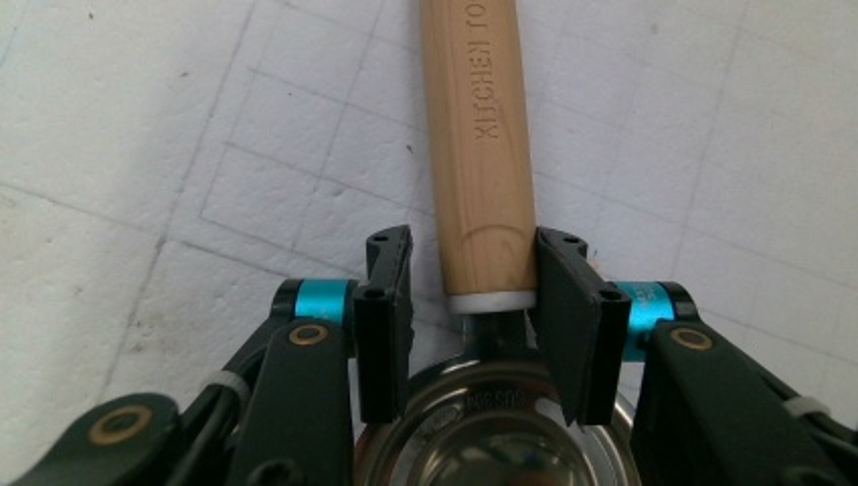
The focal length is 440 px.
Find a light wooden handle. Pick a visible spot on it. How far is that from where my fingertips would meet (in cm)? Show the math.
Where the fingertips would meet: pixel (466, 272), depth: about 11.4 cm
Light wooden handle: pixel (468, 27), depth: about 9.6 cm
Forward = object depth - fingertip depth = 9.6 - 11.4 = -1.8 cm
Right of the fingertips: about -0.1 cm
Down from the fingertips: about -5.5 cm
Total distance = sqrt(forward^2 + right^2 + down^2) = sqrt((-1.8)^2 + (-0.1)^2 + (-5.5)^2) = 5.8 cm
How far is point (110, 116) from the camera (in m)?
0.106
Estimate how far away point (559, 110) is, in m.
0.115
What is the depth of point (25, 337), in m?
0.101
